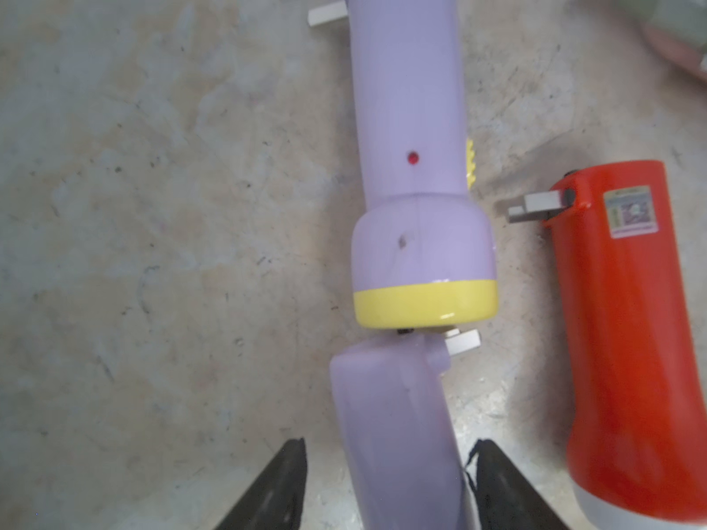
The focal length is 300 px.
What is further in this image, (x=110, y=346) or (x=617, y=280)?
(x=110, y=346)

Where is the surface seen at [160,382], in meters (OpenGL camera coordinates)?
(-0.069, -0.040, -0.113)

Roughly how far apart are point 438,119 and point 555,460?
13.0cm

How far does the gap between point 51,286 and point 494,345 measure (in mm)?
164

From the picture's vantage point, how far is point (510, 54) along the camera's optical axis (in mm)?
118

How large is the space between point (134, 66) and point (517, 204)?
0.15 m

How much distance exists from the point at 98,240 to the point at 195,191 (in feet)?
0.12

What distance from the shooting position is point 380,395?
0.08 metres

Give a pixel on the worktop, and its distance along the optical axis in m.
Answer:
(131, 230), 0.116 m

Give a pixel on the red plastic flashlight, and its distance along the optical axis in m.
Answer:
(627, 343), 0.084 m

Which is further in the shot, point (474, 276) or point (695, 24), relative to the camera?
point (695, 24)

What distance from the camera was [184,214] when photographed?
116 millimetres

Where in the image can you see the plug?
(462, 341)

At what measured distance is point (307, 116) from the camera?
0.386 ft

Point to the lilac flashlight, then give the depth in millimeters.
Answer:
[383, 389], 82 millimeters

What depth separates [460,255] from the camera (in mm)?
76

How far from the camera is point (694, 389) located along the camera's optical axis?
0.08 meters

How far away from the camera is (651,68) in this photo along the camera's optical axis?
0.12m

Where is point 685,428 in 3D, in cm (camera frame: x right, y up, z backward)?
(10.0, -4.6, -7.7)

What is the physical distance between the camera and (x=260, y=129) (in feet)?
0.39

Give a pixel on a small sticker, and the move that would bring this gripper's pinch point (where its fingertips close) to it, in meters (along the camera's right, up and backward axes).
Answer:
(632, 211), offset (0.080, 0.072, 0.004)
